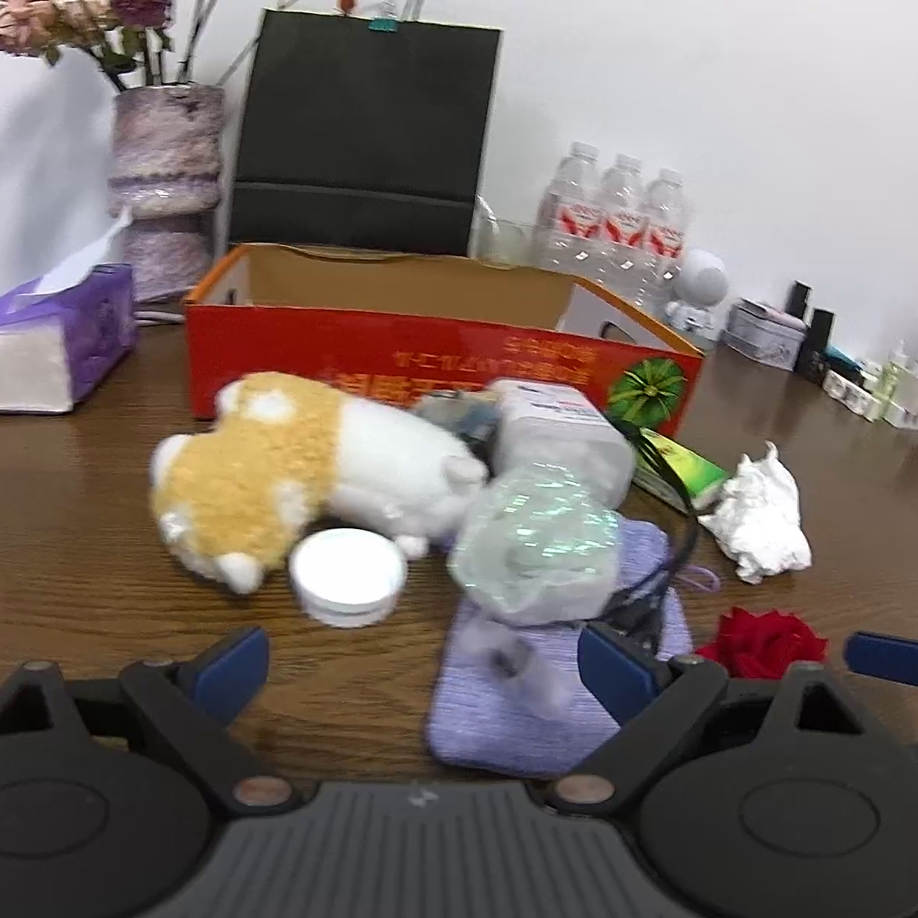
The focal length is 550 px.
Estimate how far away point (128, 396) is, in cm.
33.2
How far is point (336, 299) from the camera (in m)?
0.507
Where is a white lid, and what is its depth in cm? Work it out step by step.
Location: (350, 576)
Edge pixels: (290, 578), (406, 578)
Apparent size = 406 − 290 = 116 px
True size ≈ 4.3 cm
Distance = focal length × true size / apparent size = 550 × 4.3 / 116 = 20.4 cm
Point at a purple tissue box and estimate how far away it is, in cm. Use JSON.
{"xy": [40, 355], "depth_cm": 27.4}
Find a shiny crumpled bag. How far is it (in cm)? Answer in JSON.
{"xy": [534, 554], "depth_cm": 17.9}
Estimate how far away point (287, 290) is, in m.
0.491
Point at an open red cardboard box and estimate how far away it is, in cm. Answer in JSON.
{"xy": [431, 370], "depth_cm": 32.3}
